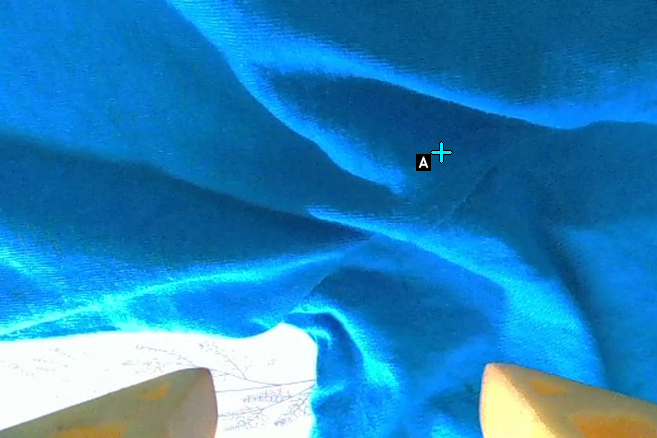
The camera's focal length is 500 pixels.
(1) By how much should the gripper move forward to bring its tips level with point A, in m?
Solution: 0.034 m
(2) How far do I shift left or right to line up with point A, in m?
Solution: Right 0.021 m
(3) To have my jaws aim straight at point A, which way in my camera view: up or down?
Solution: Up
